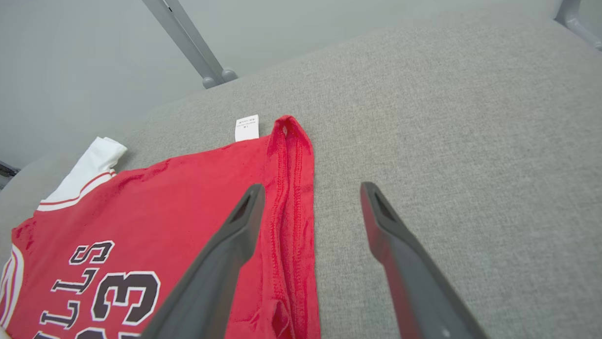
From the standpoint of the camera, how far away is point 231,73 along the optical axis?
726mm

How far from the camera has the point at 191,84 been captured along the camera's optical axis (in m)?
0.75

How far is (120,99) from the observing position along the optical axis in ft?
2.56

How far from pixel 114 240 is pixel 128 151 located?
15.7 centimetres

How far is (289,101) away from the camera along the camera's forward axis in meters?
0.30

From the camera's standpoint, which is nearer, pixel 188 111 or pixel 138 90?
pixel 188 111

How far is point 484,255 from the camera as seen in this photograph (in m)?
0.15

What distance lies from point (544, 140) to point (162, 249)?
0.34 m

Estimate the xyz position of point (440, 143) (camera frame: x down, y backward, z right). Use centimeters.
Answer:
(-2.2, -20.2, 11.7)

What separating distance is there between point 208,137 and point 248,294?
202mm

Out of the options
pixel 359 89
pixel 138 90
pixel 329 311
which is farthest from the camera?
pixel 138 90

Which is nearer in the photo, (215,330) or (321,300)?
(215,330)

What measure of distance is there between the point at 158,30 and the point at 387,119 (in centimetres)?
67.4

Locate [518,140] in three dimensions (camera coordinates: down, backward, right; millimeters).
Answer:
(-23, -183, 170)

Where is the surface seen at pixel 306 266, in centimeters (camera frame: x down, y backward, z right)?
(7.2, -17.9, 0.5)

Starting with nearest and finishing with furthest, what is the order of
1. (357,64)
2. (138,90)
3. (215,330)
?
(215,330) < (357,64) < (138,90)

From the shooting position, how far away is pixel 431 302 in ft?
0.20

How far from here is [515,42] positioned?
249 millimetres

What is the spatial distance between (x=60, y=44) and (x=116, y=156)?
0.59m

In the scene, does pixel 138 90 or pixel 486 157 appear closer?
pixel 486 157

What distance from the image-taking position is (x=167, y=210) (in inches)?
9.89

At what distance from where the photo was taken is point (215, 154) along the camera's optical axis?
0.28 meters

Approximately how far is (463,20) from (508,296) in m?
0.32
